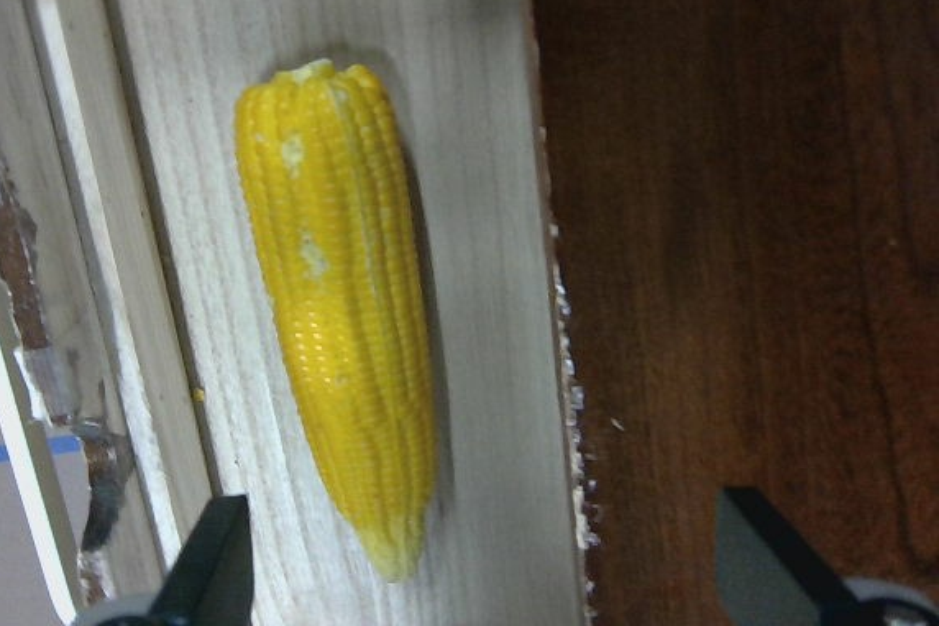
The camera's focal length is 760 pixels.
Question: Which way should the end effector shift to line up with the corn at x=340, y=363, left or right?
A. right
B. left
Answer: B

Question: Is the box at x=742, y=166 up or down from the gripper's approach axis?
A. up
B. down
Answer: A

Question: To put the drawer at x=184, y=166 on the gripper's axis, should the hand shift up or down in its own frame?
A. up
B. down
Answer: A

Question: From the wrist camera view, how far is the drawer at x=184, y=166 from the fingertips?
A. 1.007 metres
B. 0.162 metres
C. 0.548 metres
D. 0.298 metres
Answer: B

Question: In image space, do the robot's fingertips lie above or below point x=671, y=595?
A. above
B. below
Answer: A

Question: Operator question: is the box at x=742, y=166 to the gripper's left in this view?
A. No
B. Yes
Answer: A

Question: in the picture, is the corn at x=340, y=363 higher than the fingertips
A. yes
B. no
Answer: A

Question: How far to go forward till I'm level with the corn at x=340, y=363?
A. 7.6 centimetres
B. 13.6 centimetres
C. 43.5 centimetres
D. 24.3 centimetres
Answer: A

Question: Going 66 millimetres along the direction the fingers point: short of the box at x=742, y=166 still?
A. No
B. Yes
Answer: A

